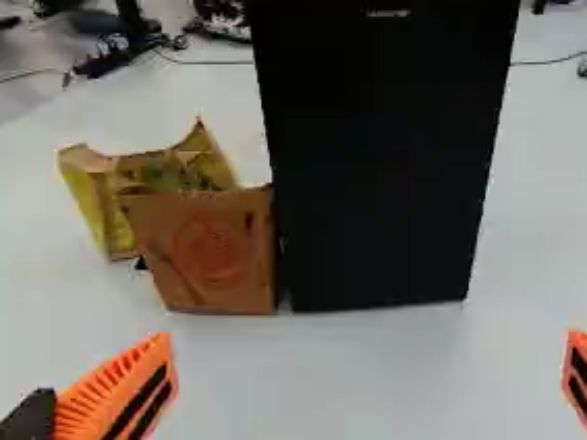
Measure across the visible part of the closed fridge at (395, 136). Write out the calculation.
Actual size ≈ 44.0 cm
Edge pixels: (266, 140), (496, 134)
Apparent size = √((496 - 266)² + (140 - 134)²) = 230 px
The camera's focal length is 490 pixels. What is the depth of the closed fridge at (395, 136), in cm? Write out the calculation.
Distance = focal length × actual size / apparent size = 490 × 44.0 / 230 = 93.7 cm
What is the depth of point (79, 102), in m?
2.15
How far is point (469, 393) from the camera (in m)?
1.05
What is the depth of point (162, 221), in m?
1.14
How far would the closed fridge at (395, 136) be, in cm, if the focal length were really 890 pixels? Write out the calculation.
Distance = focal length × actual size / apparent size = 890 × 44.0 / 230 = 170.3 cm
